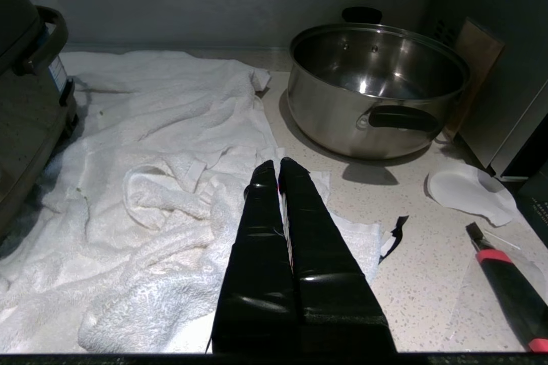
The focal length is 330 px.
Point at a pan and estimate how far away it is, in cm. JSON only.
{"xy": [376, 86], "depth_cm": 53.0}
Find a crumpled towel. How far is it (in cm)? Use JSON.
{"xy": [158, 192], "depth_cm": 37.6}
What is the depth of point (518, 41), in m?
0.365
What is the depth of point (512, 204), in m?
0.400
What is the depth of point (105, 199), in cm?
38.4
